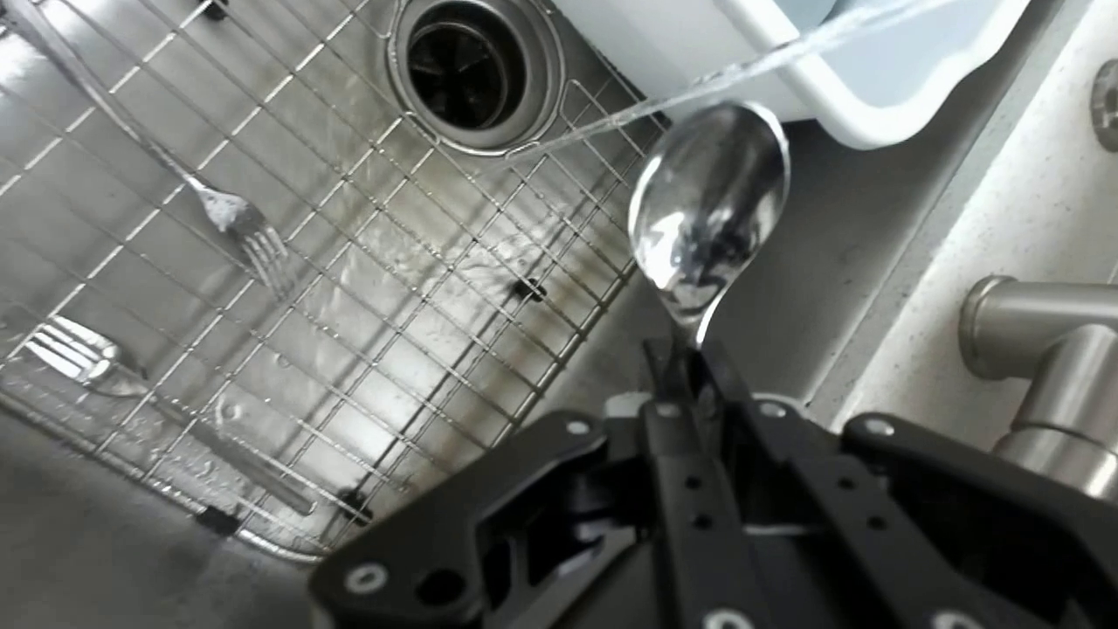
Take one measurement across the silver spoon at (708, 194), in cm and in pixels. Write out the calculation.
Actual span ≈ 5.1 cm
Opposite edges: (652, 282), (765, 108)
Span in the image = √((765 - 652)² + (282 - 108)²) = 207 px
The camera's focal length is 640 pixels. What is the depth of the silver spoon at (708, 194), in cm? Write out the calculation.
Depth = focal length × actual span / span in the image = 640 × 5.1 / 207 = 15.8 cm
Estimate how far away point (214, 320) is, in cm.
37.4
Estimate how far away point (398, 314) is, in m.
0.422
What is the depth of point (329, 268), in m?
0.403
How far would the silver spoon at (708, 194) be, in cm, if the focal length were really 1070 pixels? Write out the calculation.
Depth = focal length × actual span / span in the image = 1070 × 5.1 / 207 = 26.4 cm
